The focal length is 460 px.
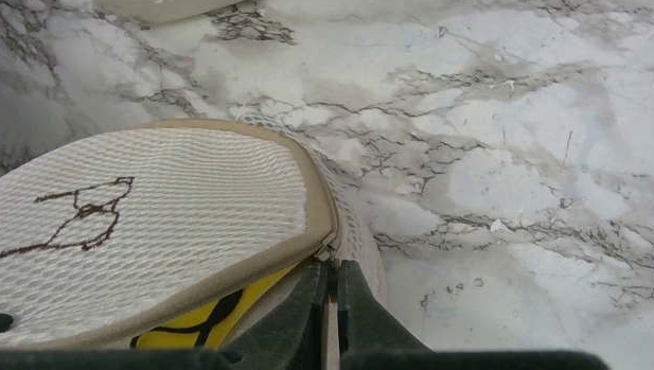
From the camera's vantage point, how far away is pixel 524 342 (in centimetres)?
26.7

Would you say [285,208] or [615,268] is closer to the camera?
[285,208]

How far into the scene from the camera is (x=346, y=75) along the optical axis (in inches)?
12.69

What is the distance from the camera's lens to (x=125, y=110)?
369mm

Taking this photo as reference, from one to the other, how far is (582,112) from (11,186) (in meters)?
0.299

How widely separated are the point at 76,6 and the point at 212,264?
1.121ft

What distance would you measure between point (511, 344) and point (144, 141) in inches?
9.22

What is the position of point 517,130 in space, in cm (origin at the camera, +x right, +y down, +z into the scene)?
(12.1, -3.4, 28.6)

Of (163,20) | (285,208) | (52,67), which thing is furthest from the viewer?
(52,67)

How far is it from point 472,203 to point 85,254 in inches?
8.53

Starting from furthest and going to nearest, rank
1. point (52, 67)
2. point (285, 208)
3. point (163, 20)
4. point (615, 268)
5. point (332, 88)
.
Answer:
point (52, 67)
point (163, 20)
point (332, 88)
point (615, 268)
point (285, 208)

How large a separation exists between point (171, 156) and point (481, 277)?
19.4 cm

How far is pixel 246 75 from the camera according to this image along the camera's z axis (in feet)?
1.127

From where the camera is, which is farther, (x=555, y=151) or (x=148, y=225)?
(x=555, y=151)

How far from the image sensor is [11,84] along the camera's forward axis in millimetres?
404

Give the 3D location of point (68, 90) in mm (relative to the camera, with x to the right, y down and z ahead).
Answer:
(-208, -75, 387)

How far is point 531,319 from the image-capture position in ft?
0.880

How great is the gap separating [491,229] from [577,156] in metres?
0.069

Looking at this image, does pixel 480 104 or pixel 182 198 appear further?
pixel 480 104

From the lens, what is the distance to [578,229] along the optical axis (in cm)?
26.8

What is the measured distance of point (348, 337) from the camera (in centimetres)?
8.4

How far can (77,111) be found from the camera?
1.251 feet

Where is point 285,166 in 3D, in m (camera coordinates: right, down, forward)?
(-0.016, -0.007, 0.188)
